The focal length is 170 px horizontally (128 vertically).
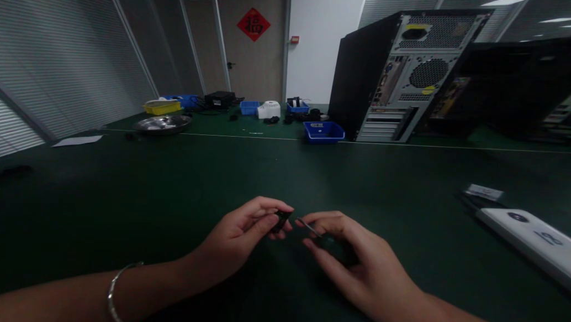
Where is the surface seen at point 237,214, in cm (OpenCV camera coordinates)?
(-5.8, 8.4, 21.7)

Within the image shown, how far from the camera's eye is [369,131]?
56.8 cm

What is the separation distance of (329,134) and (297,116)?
23.3cm

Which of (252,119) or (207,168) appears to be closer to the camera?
(207,168)

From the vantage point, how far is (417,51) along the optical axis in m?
0.377

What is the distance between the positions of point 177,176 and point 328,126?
1.855ft

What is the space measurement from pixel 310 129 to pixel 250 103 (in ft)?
1.555

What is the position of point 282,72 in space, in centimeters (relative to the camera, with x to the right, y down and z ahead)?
(-4.3, -196.1, 263.0)

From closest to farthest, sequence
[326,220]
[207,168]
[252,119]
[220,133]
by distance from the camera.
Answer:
1. [326,220]
2. [207,168]
3. [220,133]
4. [252,119]

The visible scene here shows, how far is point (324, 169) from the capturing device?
1.872 ft

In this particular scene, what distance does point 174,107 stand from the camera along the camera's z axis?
858mm

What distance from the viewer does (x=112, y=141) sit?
1.840 ft

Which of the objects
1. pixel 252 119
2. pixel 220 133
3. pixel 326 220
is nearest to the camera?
pixel 326 220

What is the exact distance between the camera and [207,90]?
3109mm

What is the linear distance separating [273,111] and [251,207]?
65.9 cm

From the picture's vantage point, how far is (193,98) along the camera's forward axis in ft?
3.097

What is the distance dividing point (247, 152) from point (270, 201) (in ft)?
1.225

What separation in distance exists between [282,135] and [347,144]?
23.0 centimetres

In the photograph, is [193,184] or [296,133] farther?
[296,133]

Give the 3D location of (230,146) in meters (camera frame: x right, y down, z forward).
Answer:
(-0.191, -0.067, 0.578)

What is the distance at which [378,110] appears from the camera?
0.505 metres

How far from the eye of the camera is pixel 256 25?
7.224 ft

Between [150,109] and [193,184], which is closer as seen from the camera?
[193,184]
